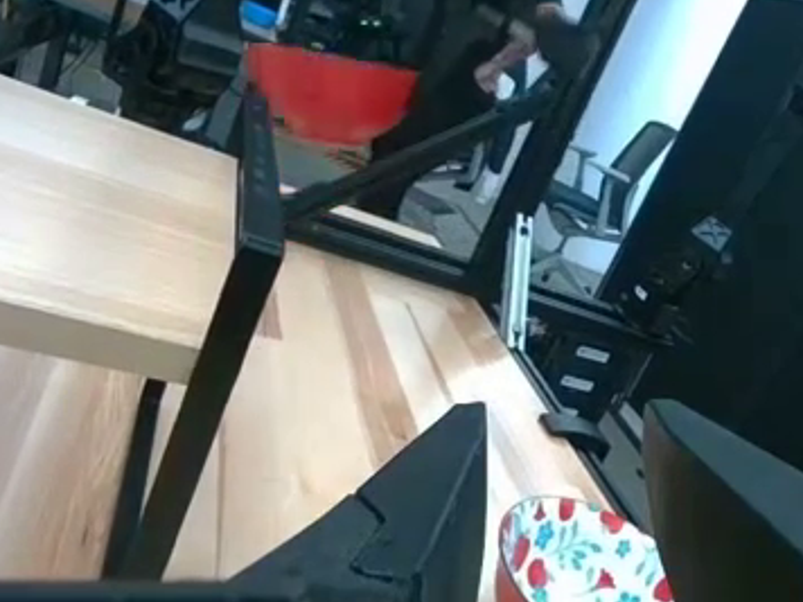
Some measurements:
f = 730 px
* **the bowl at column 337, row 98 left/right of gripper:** Left
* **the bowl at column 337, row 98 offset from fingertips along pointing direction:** 391 millimeters
